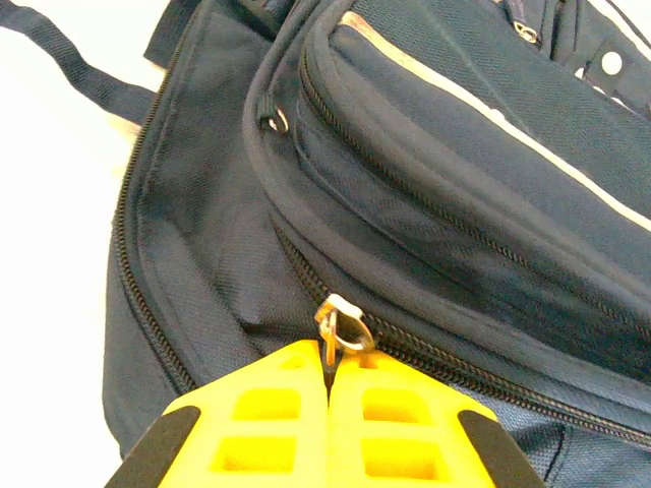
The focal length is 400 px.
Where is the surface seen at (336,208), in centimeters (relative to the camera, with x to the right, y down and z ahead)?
(0.3, -0.9, 10.4)

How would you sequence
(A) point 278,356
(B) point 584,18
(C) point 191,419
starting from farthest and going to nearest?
(B) point 584,18, (A) point 278,356, (C) point 191,419

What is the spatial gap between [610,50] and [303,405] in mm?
317

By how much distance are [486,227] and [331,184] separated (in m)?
0.040

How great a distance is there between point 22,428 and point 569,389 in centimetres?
21.6

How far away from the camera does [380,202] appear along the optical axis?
0.101 meters

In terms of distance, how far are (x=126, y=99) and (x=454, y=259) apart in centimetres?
18.6

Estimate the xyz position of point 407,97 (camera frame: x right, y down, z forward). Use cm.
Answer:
(2.4, -4.2, 11.5)

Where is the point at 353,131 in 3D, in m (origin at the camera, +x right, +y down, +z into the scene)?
(0.007, -0.027, 0.099)

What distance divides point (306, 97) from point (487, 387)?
84 mm

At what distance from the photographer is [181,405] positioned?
2.56 inches

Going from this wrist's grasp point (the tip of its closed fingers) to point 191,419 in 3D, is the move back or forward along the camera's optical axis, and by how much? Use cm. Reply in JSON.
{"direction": "back", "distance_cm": 3.4}

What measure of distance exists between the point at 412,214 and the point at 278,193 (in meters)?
0.034

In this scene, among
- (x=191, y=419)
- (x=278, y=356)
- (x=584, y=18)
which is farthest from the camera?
(x=584, y=18)

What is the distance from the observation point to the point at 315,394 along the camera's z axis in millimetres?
68

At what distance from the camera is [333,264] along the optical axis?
92 millimetres

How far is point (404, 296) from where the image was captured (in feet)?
0.293

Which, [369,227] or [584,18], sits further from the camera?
[584,18]

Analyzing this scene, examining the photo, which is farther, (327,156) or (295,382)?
(327,156)

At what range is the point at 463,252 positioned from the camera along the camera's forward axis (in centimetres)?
10.0

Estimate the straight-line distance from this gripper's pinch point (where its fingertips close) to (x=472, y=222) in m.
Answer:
0.049

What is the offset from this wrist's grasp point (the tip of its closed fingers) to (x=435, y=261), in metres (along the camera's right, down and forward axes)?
(0.028, -0.025, 0.010)

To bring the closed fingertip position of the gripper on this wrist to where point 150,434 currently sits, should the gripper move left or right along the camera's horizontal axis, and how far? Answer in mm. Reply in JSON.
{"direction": "left", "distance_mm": 26}

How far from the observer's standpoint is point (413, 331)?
0.089 meters

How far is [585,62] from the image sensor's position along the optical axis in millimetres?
256

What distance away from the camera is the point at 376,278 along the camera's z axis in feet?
0.292
